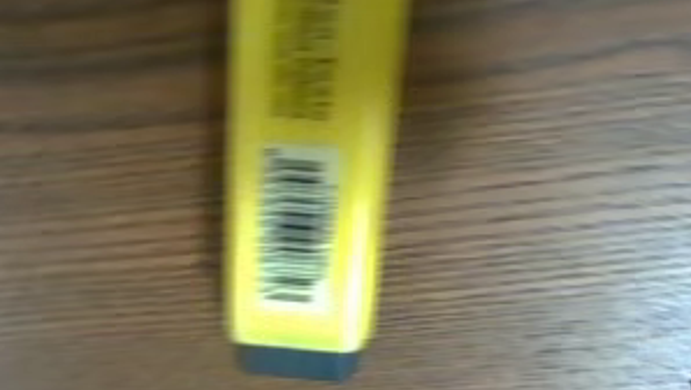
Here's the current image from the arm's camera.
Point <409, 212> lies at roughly 0.137 m from the camera.
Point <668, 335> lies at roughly 0.144 m from the camera.
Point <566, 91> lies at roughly 0.128 m from the camera.
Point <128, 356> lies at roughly 0.150 m from the camera.
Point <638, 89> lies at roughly 0.127 m from the camera.
